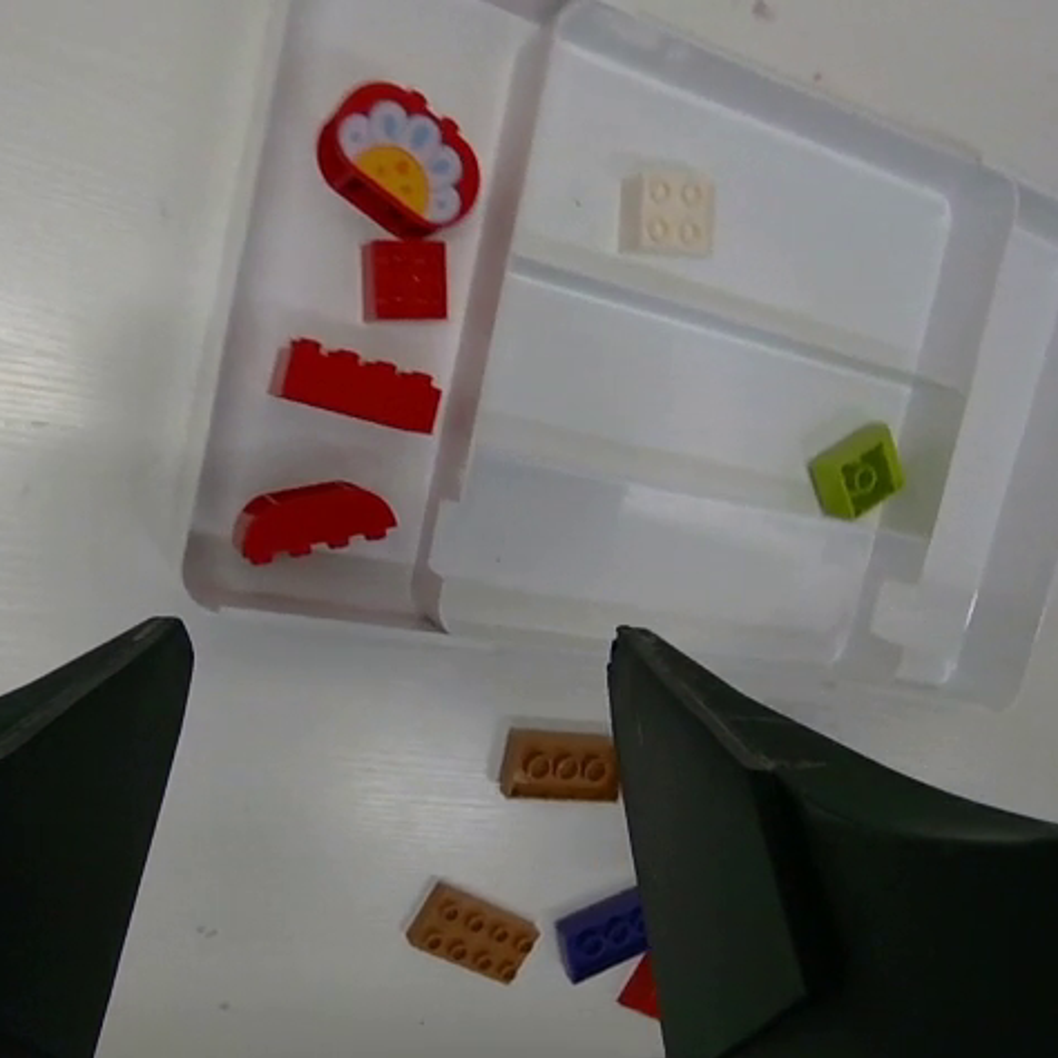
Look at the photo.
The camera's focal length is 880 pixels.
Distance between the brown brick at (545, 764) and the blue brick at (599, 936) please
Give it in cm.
10.5 cm

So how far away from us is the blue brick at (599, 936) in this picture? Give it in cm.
45.5 cm

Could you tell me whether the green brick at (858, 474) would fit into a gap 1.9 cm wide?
No

